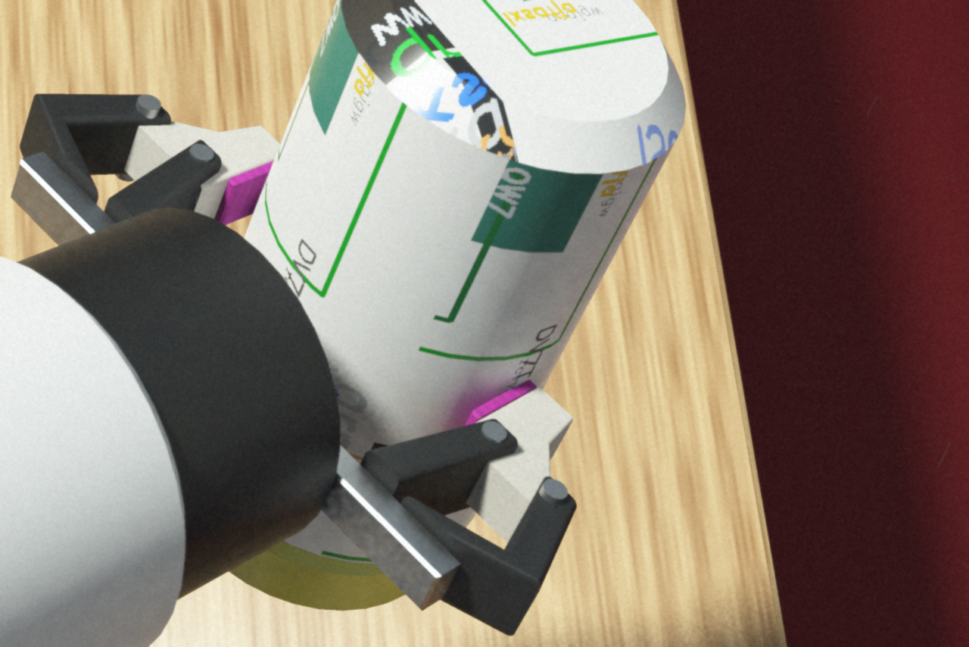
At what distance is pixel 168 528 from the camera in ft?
1.107

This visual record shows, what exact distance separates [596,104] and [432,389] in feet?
0.199

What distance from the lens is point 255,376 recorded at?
356 millimetres

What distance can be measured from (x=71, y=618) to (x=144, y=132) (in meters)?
0.122

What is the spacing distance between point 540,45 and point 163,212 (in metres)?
0.069

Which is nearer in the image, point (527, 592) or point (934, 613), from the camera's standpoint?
point (527, 592)

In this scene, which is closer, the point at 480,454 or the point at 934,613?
the point at 480,454

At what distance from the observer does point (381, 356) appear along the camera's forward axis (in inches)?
15.53

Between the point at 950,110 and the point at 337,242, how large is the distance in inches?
42.75

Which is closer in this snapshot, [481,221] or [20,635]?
[20,635]

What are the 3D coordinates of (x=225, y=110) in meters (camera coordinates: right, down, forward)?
(-0.081, -0.066, 0.707)

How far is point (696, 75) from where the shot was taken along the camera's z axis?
143.4 centimetres

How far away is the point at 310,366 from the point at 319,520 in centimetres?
6.5

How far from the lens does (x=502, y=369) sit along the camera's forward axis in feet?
1.315

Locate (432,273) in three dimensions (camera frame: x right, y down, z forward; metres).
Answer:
(-0.009, -0.008, 0.381)

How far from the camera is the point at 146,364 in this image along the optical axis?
344mm

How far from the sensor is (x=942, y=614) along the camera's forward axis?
4.218 ft

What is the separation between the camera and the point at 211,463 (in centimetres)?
34.9

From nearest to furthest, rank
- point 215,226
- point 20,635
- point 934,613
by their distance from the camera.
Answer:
point 20,635 → point 215,226 → point 934,613

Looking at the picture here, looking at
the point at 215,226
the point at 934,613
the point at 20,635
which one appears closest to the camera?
the point at 20,635

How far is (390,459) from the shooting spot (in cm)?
37.7

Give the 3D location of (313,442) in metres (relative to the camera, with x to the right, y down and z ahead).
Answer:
(-0.028, 0.019, 0.366)

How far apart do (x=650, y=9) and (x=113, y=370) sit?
1.350 ft
